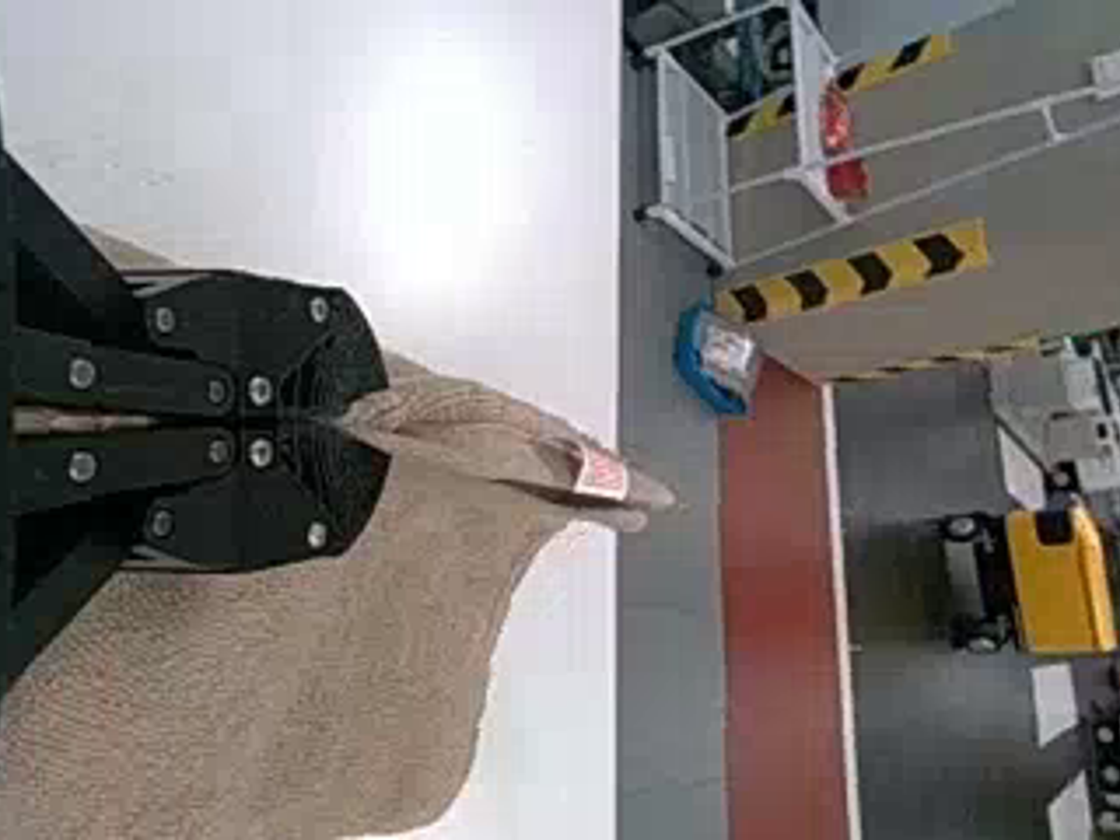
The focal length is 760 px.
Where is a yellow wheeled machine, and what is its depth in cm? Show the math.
Position in the image: (1027, 558)
Edge pixels: (1022, 514), (1036, 653)
Span in the image = √((1036 − 1022)² + (653 − 514)²) = 140 px
Actual span ≈ 69.9 cm
Depth = focal length × actual span ÷ span in the image = 760 × 69.9 ÷ 140 = 379.5 cm
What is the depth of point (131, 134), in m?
0.279
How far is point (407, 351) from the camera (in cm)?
36.9
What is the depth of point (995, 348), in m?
2.585
